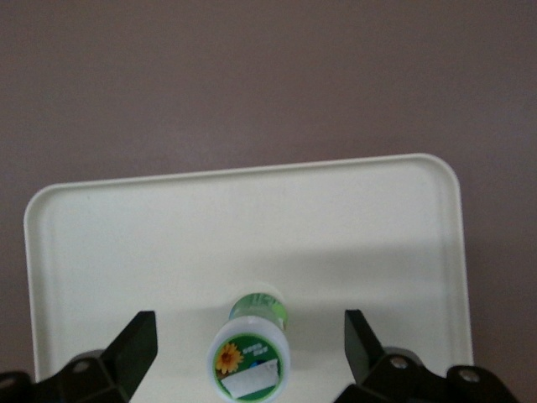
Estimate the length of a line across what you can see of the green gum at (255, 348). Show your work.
Real size ≈ 5.1 cm
Edge pixels: (211, 348), (289, 348)
Size in the image = 289 − 211 = 78 px
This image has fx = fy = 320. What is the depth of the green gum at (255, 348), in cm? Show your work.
Distance = focal length × real size ÷ size in the image = 320 × 5.1 ÷ 78 = 20.9 cm
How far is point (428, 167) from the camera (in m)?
0.284
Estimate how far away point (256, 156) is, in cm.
29.6
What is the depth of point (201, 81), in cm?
29.9
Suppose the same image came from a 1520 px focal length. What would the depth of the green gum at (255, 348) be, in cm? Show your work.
Distance = focal length × real size ÷ size in the image = 1520 × 5.1 ÷ 78 = 99.4 cm
